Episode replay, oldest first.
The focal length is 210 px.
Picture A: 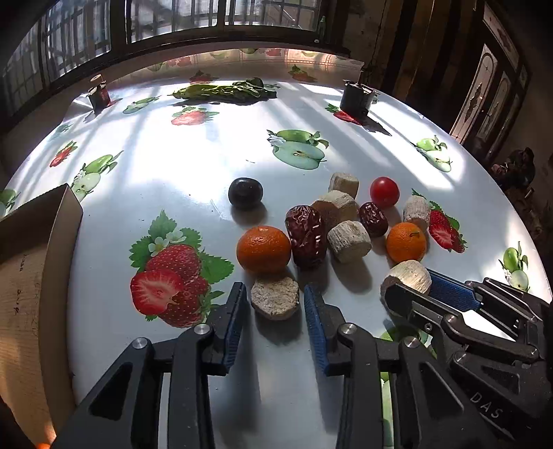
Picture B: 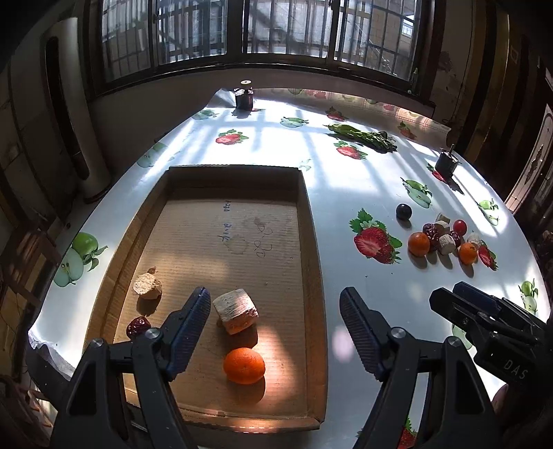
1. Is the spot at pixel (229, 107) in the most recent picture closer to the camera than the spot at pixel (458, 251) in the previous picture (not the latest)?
No
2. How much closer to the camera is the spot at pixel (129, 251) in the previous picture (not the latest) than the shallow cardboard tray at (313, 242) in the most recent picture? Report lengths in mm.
76
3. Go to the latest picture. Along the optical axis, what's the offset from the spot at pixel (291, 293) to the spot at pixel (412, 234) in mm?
40
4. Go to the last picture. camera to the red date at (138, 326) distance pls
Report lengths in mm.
150
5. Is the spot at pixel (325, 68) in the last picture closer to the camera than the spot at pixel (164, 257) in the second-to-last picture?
No
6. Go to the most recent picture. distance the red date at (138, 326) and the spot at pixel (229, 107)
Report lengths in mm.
674
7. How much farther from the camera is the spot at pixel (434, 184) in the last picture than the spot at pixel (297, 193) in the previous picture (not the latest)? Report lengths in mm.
194
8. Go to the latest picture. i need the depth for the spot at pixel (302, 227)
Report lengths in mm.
250
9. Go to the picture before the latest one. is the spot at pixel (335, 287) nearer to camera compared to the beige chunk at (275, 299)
No
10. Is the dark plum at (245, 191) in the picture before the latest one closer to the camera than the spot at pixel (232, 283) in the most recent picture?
Yes
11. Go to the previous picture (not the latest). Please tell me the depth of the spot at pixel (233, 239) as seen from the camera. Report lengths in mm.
150
